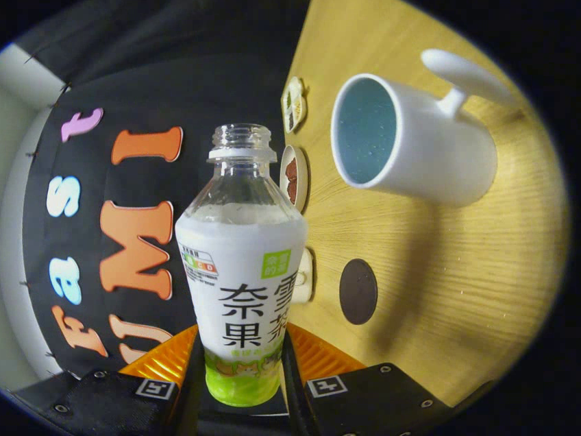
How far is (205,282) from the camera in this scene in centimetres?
8.1

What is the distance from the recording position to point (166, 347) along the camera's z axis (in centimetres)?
9.0

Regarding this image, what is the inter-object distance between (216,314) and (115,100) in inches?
46.02

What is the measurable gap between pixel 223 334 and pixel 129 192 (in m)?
0.76

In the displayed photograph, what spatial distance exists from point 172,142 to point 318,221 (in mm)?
612

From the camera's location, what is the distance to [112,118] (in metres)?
0.65

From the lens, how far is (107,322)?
0.54 m

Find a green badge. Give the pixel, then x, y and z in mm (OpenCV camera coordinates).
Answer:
(276, 264), at (-5, 20, 83)

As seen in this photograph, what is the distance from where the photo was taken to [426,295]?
13.9cm

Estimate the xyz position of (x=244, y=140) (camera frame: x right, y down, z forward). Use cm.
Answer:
(-1.8, -3.7, 8.7)

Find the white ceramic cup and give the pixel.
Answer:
(414, 147)

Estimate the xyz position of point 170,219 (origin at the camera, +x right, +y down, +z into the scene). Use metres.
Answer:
(-0.370, 0.002, 0.631)

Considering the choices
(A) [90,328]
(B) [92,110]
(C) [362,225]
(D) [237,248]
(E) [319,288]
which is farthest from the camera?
(B) [92,110]

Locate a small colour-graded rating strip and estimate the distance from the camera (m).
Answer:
(199,264), 0.079 m

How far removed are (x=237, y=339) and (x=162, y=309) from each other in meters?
0.69

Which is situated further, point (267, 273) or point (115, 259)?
point (115, 259)

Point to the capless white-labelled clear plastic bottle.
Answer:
(242, 271)

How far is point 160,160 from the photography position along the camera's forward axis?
2.157ft

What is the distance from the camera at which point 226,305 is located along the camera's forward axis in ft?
0.27

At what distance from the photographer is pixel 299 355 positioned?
0.320ft

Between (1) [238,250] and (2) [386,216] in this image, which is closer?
(1) [238,250]
